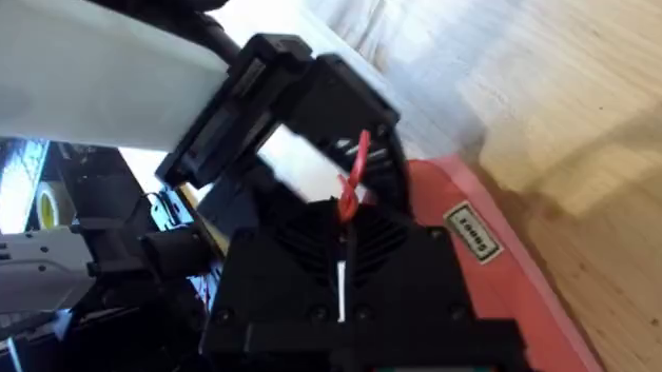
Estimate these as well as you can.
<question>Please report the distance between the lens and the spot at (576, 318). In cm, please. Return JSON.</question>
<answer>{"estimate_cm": 24.8}</answer>
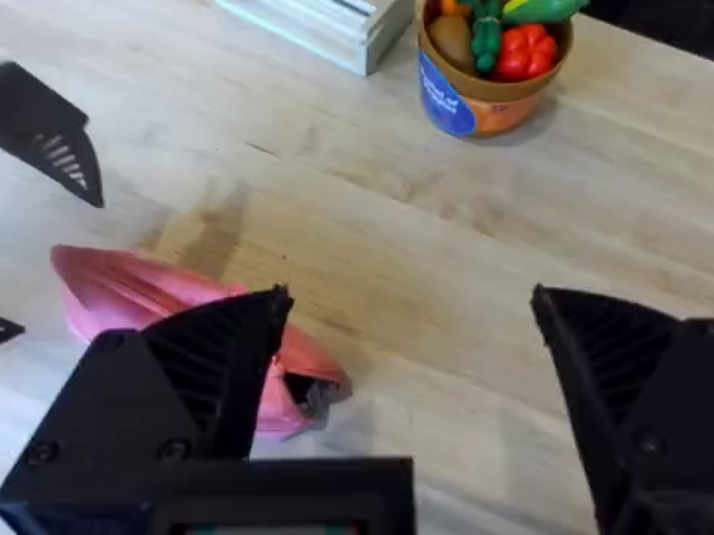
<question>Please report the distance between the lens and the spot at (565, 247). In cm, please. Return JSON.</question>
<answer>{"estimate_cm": 50.2}</answer>
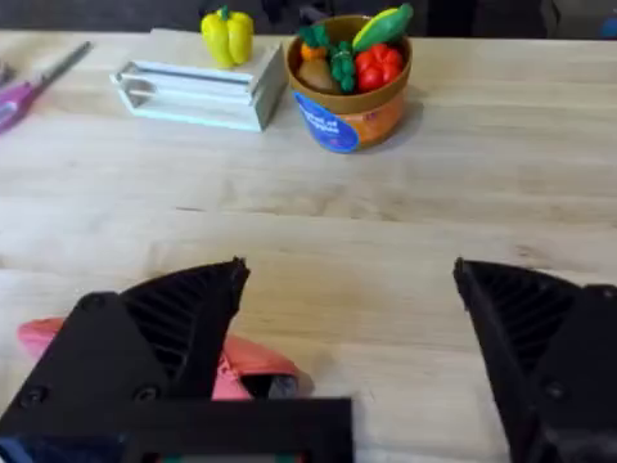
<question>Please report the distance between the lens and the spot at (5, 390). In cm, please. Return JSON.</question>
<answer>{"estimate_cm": 46.0}</answer>
